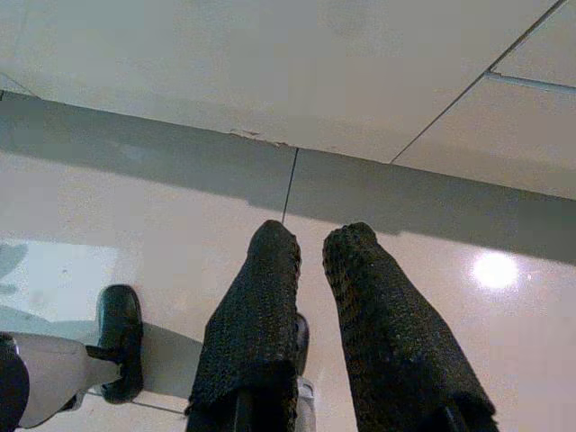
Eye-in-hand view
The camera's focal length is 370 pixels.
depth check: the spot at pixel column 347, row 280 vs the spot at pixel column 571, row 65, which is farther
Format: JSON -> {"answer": "spot at pixel column 571, row 65"}
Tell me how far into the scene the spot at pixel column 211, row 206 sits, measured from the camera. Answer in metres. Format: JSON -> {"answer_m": 0.666}
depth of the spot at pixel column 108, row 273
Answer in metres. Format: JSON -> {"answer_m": 0.653}
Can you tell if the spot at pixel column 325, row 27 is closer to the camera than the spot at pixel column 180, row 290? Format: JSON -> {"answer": true}
